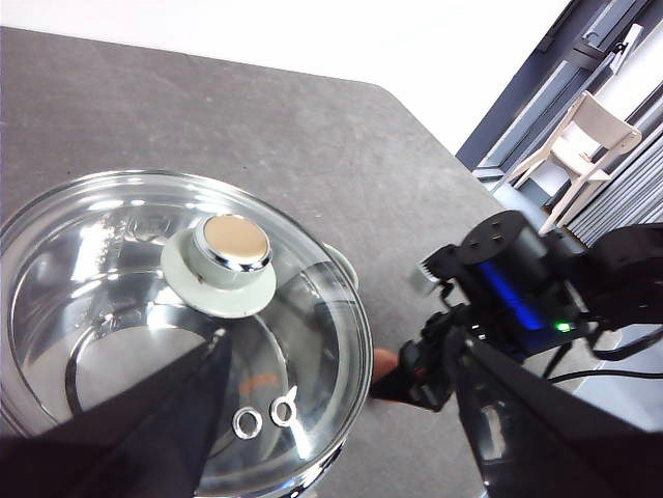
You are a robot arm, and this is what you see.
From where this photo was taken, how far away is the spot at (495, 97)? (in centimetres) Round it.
around 154 cm

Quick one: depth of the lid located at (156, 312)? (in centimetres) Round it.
around 38 cm

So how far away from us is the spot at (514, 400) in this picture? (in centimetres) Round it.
around 9 cm

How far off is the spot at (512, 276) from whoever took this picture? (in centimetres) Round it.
around 35 cm

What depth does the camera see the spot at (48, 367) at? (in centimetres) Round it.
around 31 cm

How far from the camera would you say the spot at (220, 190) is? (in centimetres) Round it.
around 37 cm

